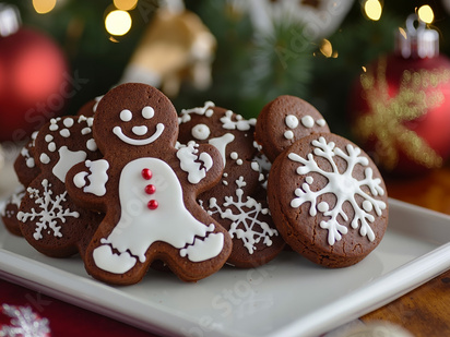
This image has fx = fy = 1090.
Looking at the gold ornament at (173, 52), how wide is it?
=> ~56 mm
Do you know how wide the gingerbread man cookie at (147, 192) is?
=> ~69 mm
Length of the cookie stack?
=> ~172 mm
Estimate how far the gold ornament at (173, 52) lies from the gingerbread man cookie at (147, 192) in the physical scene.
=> ~248 mm
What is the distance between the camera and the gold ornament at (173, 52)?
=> ~735 mm
